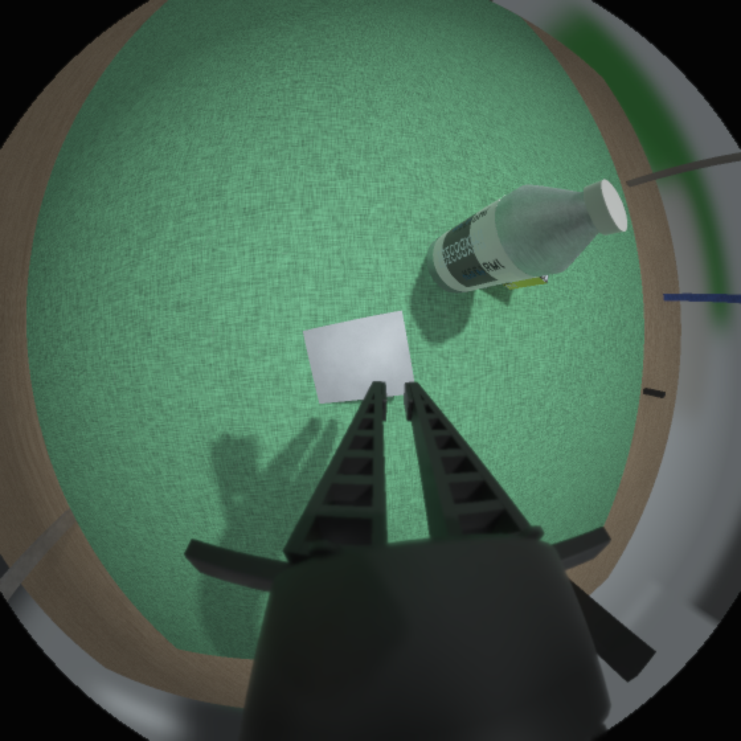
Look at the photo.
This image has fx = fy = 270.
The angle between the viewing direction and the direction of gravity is 15°.
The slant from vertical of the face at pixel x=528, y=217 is 27°.
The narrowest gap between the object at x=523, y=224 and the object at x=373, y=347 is 62 mm.
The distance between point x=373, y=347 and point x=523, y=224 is 146 mm.
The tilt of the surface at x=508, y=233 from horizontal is 90°.
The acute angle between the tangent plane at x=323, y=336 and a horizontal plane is 28°.
